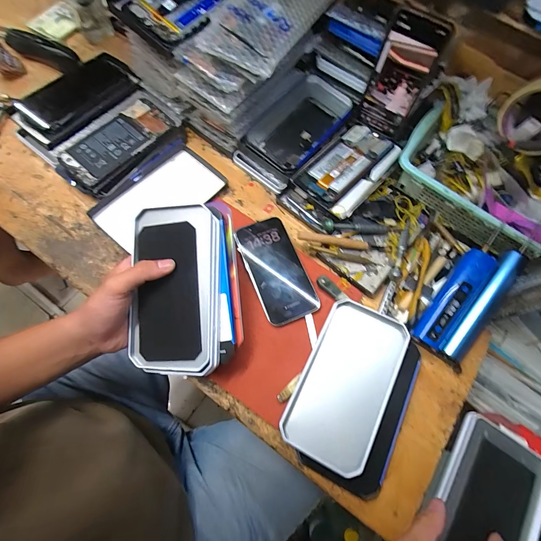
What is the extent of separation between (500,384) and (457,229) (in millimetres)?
248

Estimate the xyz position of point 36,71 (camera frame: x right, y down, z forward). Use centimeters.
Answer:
(-37.1, -31.6, 49.5)

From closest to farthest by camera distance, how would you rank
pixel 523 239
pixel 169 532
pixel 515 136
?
pixel 169 532, pixel 523 239, pixel 515 136

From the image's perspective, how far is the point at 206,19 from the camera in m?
0.37

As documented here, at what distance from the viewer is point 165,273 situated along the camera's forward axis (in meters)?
0.33

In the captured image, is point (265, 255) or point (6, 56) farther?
point (6, 56)

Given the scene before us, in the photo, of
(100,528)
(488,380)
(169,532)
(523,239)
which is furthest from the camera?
(488,380)

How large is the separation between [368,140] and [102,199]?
0.41 meters

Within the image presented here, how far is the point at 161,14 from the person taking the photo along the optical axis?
1.223 feet

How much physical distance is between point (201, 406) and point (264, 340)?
0.73 metres

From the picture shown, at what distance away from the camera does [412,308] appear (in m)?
0.39

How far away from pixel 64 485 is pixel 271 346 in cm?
23.0

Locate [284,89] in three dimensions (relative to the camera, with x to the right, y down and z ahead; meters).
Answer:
(0.023, -0.282, 0.477)

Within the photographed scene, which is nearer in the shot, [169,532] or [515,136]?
[169,532]

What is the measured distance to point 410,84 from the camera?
0.41 m

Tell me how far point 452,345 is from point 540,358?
24.5cm

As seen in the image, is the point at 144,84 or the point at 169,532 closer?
the point at 169,532

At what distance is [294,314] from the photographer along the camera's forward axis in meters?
0.39

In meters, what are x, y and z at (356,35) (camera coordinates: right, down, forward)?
(0.115, -0.314, 0.409)

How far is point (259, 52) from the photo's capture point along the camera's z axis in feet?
1.17

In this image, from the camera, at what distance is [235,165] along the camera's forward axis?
0.49m

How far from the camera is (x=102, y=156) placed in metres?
0.43

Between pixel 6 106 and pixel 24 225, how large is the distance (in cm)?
20.7
